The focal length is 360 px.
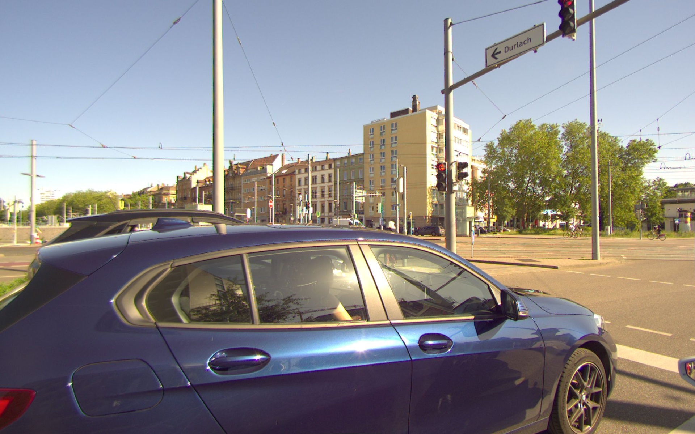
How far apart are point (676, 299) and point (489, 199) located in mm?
60290

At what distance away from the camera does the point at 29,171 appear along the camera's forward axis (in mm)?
25057

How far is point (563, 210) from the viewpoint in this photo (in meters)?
54.0

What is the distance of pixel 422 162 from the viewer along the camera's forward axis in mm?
68224

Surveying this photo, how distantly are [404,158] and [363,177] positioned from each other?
10.8 meters

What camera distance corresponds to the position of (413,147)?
69.6 meters

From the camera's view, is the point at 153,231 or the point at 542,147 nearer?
the point at 153,231

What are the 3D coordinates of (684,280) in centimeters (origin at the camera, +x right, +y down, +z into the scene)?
(865, 152, 922)

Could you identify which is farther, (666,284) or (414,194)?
(414,194)

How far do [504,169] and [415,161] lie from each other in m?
16.3

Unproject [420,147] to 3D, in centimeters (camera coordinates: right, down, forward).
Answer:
(1342, -1329, 6841)

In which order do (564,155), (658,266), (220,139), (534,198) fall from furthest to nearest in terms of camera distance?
(534,198) > (564,155) > (658,266) > (220,139)

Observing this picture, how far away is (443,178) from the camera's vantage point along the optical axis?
10309mm

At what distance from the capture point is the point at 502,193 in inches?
2575

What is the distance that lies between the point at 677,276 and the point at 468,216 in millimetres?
42558

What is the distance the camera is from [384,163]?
74.2 m

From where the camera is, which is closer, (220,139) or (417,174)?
(220,139)

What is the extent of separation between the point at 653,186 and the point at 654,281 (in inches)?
2845

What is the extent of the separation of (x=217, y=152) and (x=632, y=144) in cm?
7970

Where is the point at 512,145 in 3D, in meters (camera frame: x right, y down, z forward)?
(29.45, -13.00, 64.92)

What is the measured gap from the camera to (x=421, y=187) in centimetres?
6823

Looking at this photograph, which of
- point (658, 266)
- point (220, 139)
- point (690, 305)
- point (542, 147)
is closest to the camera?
point (690, 305)

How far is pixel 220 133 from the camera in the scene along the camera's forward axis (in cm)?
856
